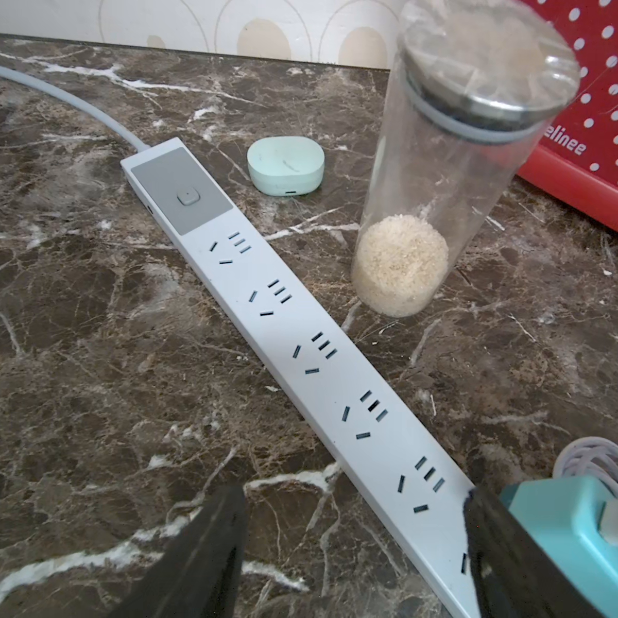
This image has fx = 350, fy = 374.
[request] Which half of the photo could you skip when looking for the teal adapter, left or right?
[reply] left
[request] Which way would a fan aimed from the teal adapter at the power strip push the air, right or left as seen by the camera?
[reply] left
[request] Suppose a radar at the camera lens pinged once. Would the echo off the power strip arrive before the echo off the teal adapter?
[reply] no
